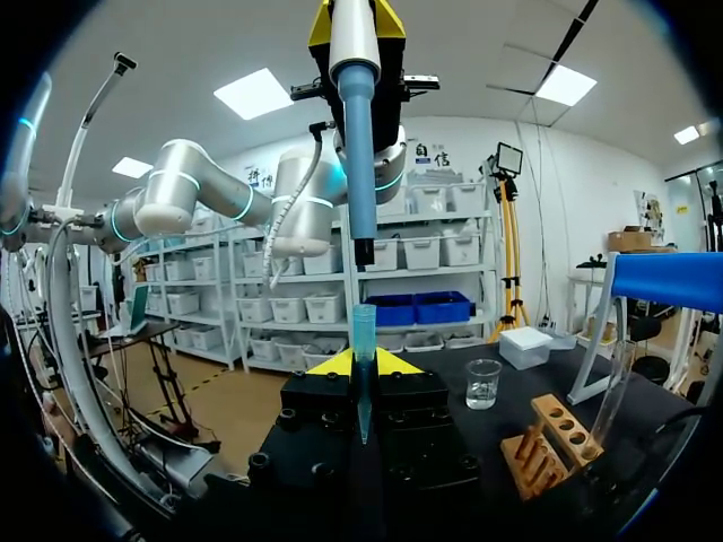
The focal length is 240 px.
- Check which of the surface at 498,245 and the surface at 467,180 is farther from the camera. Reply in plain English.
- The farther one is the surface at 467,180.
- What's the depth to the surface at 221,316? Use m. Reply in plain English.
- 2.04 meters or so.
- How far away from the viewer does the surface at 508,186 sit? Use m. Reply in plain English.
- About 1.64 meters from the camera.
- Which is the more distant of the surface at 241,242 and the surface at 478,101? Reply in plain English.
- The surface at 241,242, I'd say.
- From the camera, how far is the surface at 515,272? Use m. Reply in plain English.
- Approximately 1.79 meters.
